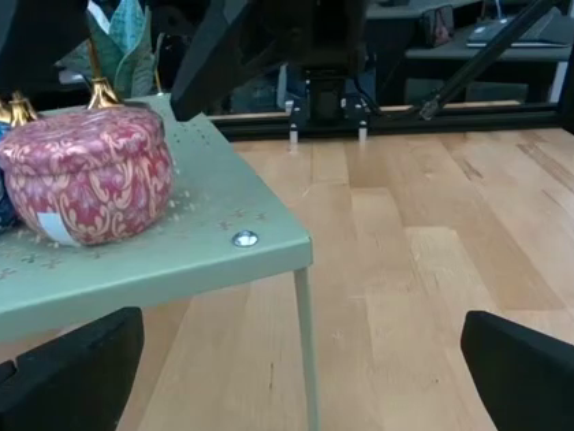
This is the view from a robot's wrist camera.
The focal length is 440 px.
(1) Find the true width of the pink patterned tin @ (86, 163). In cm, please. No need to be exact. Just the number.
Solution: 6
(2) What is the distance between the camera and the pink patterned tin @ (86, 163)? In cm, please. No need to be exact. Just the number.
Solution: 15
